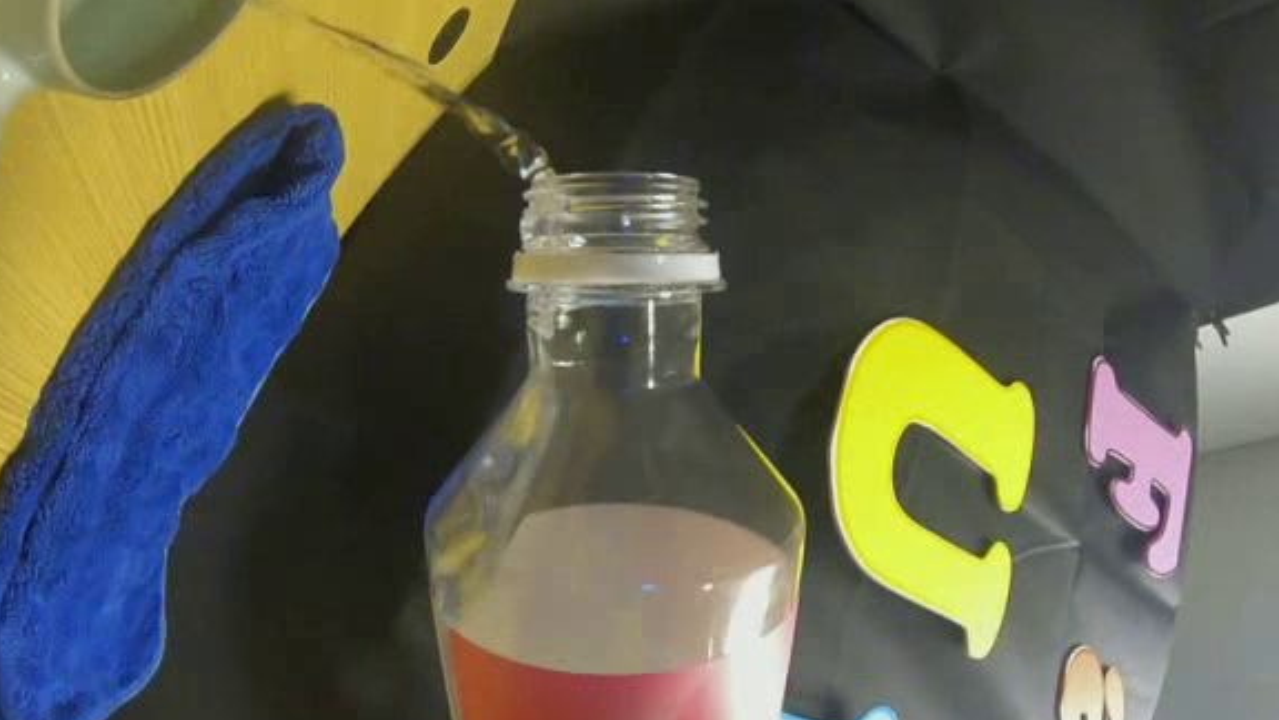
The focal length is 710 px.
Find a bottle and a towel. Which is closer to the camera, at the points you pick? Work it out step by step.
Bottle: pixel (611, 512), depth ≈ 8.9 cm
Towel: pixel (47, 645), depth ≈ 22.0 cm
Comparison: 8.9 < 22.0
Closer: bottle
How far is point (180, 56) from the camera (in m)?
0.10
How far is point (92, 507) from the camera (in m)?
0.23
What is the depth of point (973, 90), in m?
0.75
